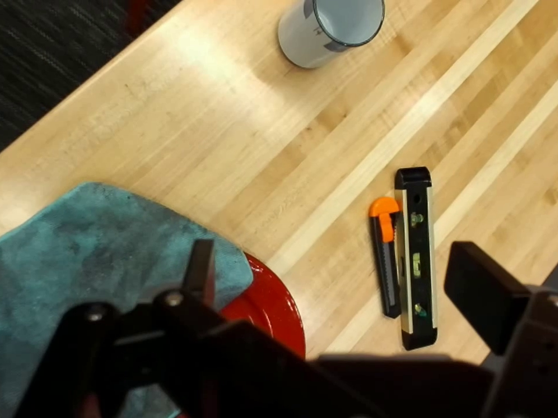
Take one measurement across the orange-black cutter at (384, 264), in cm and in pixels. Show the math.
Physical size ≈ 14.4 cm
Opposite edges: (383, 197), (385, 315)
Apparent size = sqrt((385 - 383)^2 + (315 - 197)^2) = 118 px
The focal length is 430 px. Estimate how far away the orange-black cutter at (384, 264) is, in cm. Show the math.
Distance = focal length * physical size / apparent size = 430 * 14.4 / 118 = 52.5 cm
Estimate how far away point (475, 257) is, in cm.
14.3
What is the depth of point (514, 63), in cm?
57.3
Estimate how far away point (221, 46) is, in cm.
44.6
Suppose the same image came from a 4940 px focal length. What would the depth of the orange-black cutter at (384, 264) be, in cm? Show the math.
Distance = focal length * physical size / apparent size = 4940 * 14.4 / 118 = 602.8 cm
